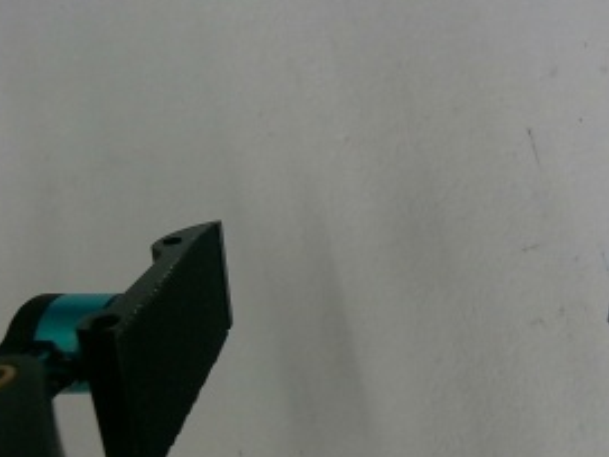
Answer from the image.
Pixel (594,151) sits 177 millimeters from the camera.
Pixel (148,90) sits 181 millimeters from the camera.
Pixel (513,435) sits 168 millimeters from the camera.
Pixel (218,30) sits 183 millimeters from the camera.
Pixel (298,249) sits 175 millimeters from the camera.
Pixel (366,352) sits 172 millimeters from the camera.
